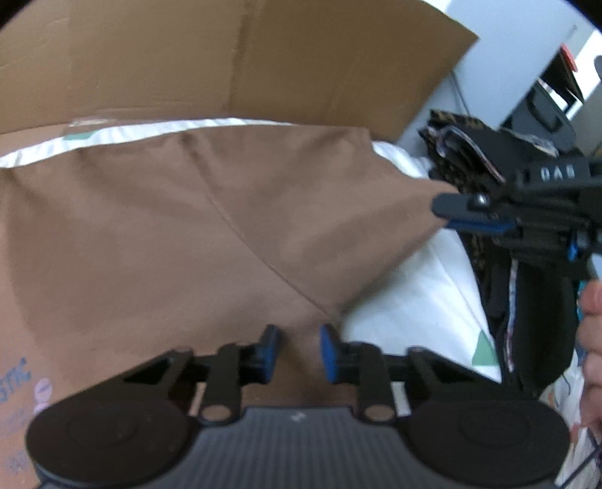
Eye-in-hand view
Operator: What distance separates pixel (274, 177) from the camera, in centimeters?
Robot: It's roughly 22 centimeters from the lens.
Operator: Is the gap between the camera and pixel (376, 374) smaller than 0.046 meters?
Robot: no
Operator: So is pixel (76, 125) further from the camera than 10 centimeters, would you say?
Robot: yes
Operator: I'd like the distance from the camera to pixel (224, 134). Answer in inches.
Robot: It's about 9 inches away.
